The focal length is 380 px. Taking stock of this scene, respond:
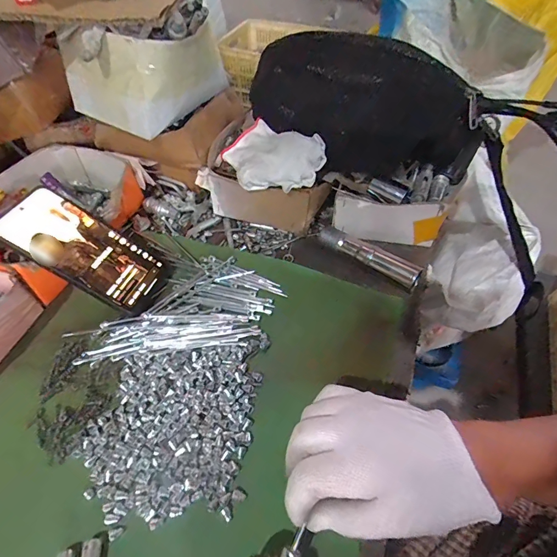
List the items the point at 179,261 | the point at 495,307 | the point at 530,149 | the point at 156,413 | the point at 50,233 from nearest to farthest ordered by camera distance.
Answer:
the point at 156,413 → the point at 50,233 → the point at 179,261 → the point at 495,307 → the point at 530,149

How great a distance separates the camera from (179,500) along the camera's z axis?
0.288 metres

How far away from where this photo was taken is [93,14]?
0.359 m

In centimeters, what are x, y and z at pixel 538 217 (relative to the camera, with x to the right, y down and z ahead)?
(94.8, -22.4, 139.5)

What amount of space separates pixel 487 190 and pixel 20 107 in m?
0.693

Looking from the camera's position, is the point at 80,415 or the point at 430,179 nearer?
the point at 80,415

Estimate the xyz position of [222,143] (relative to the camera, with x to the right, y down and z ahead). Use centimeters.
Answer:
(-7.2, -17.3, 48.8)

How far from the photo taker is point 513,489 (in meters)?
0.229

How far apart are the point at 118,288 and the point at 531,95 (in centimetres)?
134.7

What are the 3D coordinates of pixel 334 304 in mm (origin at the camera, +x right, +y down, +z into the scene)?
(58, 27, 400)

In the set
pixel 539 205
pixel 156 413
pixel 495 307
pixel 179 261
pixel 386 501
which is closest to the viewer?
pixel 386 501

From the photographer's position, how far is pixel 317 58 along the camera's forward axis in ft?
1.394

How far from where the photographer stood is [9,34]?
0.393 metres

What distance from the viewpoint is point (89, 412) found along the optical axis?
332 millimetres

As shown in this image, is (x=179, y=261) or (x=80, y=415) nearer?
(x=80, y=415)

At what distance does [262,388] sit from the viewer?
1.136 ft

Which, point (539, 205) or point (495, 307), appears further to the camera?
point (539, 205)

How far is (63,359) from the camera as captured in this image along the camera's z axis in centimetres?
36.2

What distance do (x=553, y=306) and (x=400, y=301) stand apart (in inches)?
24.38

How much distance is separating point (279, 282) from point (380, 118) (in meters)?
0.228

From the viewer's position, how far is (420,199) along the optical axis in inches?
16.82

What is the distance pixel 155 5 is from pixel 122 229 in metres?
0.244

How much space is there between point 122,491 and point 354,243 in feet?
1.060
